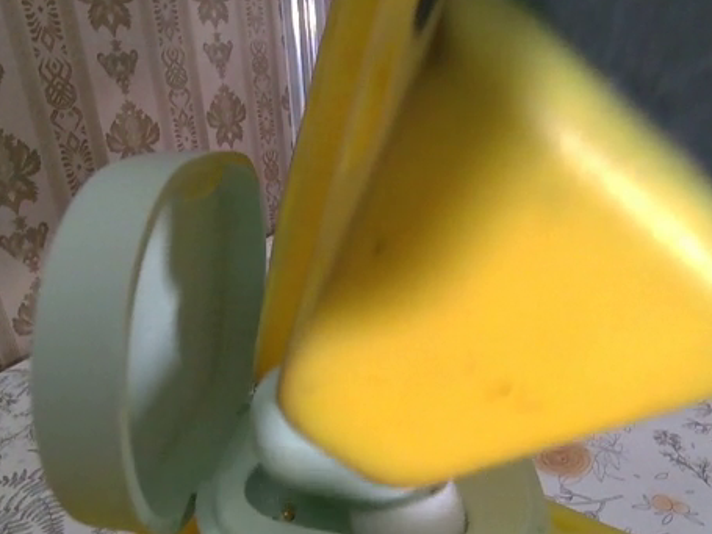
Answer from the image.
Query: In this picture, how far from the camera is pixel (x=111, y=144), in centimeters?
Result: It's roughly 61.2 centimeters from the lens.
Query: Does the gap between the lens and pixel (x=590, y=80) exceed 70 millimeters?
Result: No
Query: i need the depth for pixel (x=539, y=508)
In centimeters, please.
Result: 6.2 centimeters, roughly.
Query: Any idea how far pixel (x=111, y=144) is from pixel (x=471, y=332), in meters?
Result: roughly 0.635 meters
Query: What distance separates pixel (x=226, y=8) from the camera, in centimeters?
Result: Close to 72.0 centimeters.
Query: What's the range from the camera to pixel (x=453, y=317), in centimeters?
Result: It's about 4.1 centimeters away.
